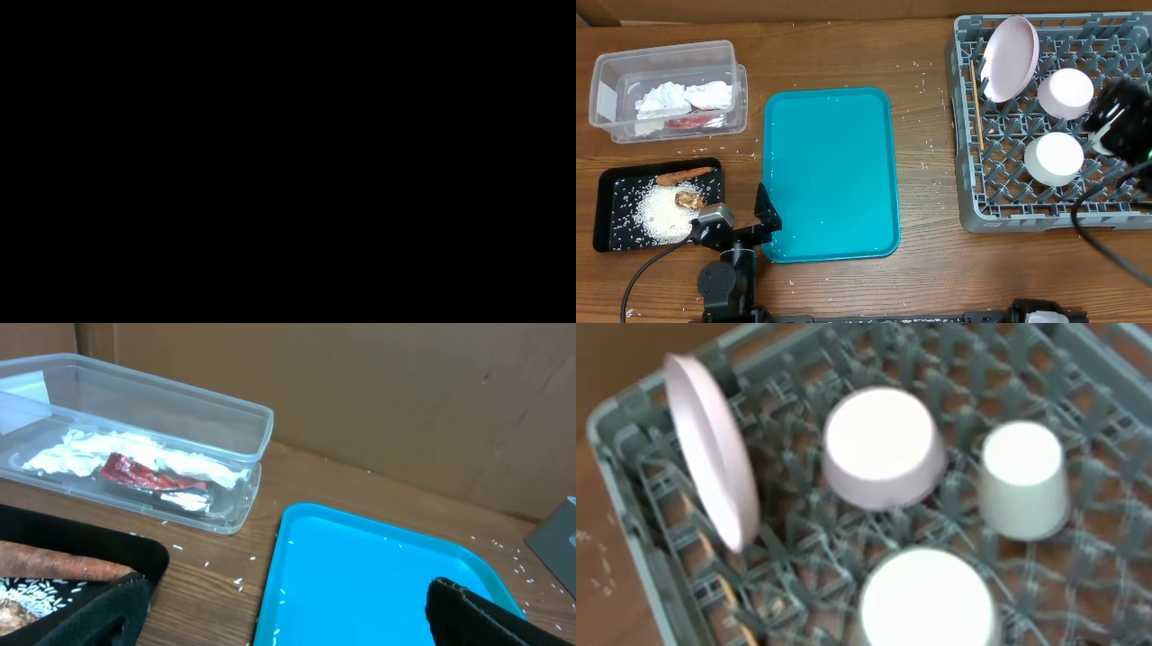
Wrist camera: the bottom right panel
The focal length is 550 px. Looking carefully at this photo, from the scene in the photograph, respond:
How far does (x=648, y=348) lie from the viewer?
63.0 centimetres

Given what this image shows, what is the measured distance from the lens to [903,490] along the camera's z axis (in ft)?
1.640

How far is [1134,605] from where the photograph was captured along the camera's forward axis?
0.490 meters

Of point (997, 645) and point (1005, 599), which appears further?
point (1005, 599)

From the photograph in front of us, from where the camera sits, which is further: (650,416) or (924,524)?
(650,416)

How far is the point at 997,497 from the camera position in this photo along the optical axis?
0.457m

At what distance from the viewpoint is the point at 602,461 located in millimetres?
524

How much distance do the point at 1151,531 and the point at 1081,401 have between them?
0.148 metres

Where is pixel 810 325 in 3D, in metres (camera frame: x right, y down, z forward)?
(-0.061, -0.178, 0.611)

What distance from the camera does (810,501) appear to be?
56.5 cm

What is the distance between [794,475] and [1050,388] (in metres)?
0.274

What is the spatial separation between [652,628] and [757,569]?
12.6 centimetres

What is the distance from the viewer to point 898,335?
2.067 feet

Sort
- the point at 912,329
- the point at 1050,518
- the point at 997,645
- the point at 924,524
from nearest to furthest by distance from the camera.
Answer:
the point at 997,645 → the point at 1050,518 → the point at 924,524 → the point at 912,329

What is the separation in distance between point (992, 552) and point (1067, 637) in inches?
3.52

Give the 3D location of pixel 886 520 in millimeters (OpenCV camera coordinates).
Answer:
(21, 36, 550)

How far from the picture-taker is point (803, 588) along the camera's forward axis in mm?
530

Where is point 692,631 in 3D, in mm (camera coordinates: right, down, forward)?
(-152, 131, 478)

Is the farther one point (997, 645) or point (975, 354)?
point (975, 354)

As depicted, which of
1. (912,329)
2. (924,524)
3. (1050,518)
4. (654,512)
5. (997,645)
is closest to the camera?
(997,645)

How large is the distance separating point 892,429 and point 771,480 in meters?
0.155

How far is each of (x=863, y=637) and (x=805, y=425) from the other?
0.265 meters

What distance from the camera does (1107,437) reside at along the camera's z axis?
1.847 ft
